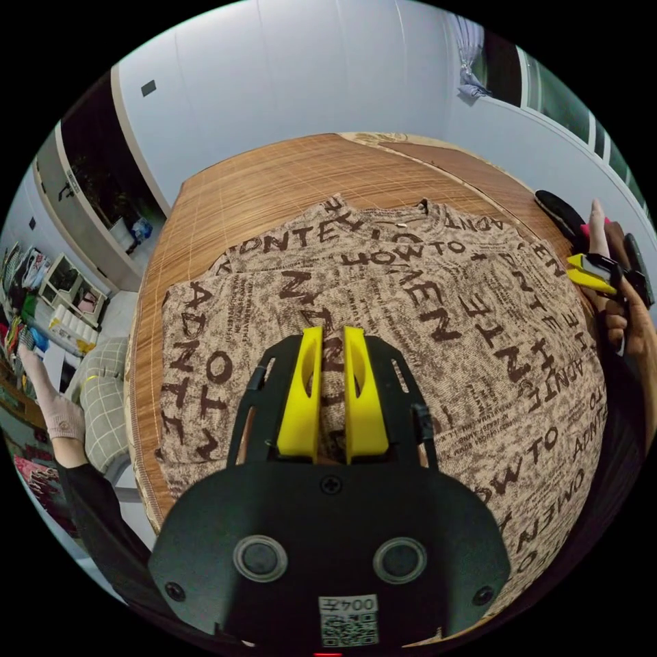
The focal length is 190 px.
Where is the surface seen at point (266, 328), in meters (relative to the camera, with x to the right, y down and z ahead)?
(-0.074, -0.006, 0.211)

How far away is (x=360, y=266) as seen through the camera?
0.252 metres

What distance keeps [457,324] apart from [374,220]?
22.3cm

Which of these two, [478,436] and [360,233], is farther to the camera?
[360,233]

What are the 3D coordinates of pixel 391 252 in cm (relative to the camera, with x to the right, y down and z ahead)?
(8.9, -12.0, 26.6)

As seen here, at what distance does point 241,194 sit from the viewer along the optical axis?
42.4cm

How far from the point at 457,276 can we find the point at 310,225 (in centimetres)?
24.5

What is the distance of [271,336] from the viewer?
0.677ft

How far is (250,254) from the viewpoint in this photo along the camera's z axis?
0.274m

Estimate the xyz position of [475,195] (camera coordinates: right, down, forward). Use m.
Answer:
(0.422, -0.406, 0.382)

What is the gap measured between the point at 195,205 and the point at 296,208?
41.6 cm

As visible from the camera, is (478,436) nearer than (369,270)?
Yes

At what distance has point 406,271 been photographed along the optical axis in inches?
9.68

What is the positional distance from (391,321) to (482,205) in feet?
1.622

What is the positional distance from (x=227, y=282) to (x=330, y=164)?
0.560 meters

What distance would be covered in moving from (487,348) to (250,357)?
0.275 metres

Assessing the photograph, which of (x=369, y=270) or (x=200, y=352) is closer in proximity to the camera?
(x=200, y=352)

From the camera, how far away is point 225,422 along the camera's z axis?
0.520ft

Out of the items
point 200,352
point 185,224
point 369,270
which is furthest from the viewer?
point 185,224

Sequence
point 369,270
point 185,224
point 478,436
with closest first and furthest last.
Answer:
1. point 478,436
2. point 369,270
3. point 185,224

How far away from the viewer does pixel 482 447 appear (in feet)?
0.467

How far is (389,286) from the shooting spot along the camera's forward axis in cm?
23.3

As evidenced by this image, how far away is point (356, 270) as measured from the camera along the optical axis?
0.816 ft
